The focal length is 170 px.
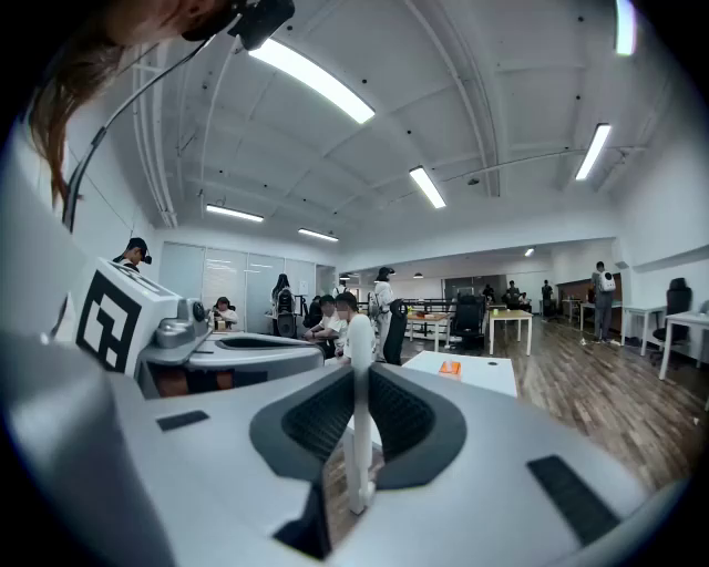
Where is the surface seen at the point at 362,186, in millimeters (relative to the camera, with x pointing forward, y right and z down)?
(3512, 113, -2167)

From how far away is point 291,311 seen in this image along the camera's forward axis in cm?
345.6

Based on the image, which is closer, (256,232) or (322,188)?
(322,188)

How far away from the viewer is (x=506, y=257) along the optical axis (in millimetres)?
4468

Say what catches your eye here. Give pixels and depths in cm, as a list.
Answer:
- orange box (449, 369): 63.4 cm

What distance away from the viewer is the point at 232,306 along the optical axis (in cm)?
304.6

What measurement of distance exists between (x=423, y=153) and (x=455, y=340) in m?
3.907

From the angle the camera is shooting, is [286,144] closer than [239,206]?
Yes

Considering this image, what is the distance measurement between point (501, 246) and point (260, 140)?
507.8cm

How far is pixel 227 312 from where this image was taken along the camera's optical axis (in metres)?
2.819

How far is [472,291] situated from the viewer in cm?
522.3

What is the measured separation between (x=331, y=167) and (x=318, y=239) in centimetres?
288.5

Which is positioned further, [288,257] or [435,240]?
[288,257]

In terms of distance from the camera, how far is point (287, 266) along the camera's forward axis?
4.783 meters

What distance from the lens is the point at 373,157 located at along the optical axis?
2.704 m

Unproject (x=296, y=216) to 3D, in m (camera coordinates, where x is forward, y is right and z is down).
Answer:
(4.653, -1.836, -1.950)

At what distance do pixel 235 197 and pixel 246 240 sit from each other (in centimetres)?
119.2

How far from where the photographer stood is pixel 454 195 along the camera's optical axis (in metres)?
3.428
